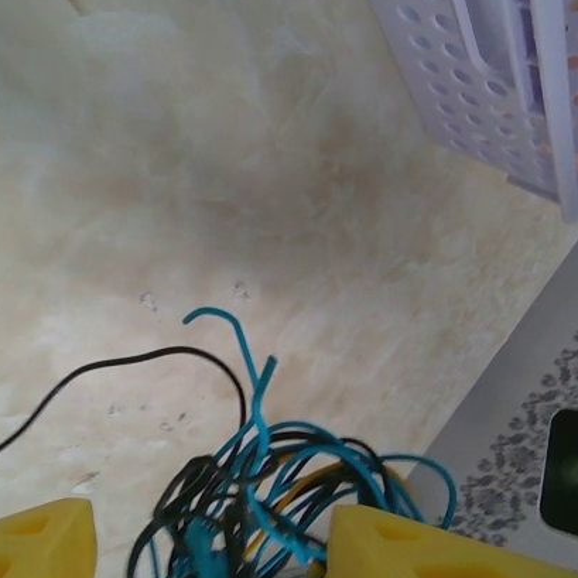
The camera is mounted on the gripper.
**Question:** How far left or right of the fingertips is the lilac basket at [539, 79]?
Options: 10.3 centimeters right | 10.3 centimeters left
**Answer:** 10.3 centimeters right

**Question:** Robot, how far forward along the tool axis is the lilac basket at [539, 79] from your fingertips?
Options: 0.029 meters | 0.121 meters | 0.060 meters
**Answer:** 0.121 meters

